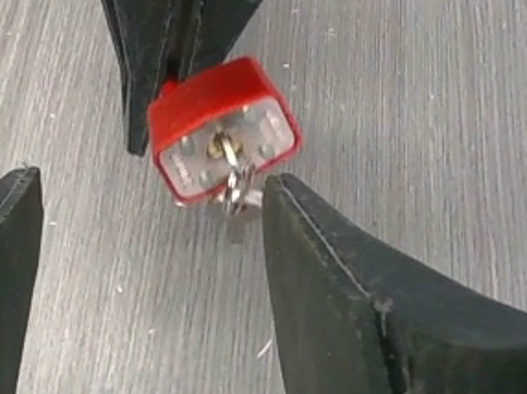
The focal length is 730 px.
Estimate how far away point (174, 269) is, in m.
0.34
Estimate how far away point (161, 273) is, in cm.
33.6
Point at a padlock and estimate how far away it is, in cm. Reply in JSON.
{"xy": [222, 120], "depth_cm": 16.7}
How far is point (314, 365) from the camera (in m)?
0.10
